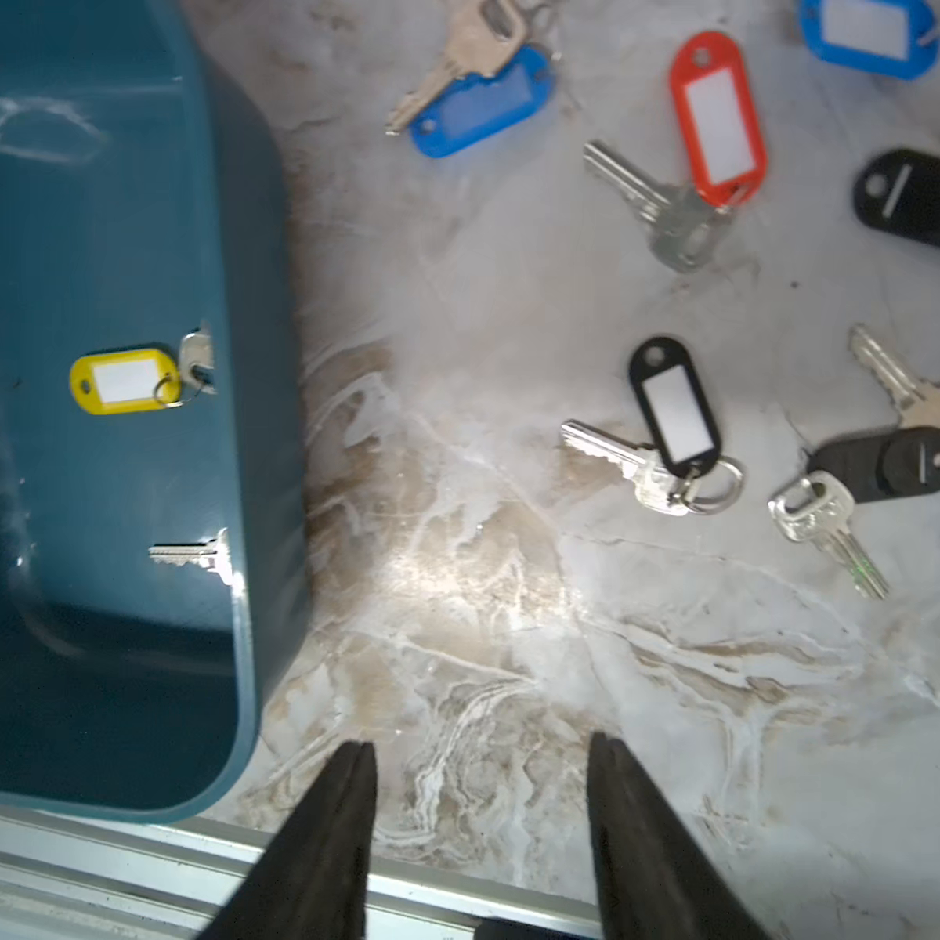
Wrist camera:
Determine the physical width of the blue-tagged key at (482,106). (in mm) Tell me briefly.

Width-wise, the blue-tagged key at (482,106) comes in at 20mm.

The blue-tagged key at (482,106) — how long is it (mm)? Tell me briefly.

From one end to the other, the blue-tagged key at (482,106) is roughly 49mm.

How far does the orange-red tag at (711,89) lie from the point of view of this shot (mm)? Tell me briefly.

Looking through the camera, the orange-red tag at (711,89) is about 164mm away.

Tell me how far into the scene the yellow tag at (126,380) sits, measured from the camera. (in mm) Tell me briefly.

The yellow tag at (126,380) appears at a camera distance of 208mm.

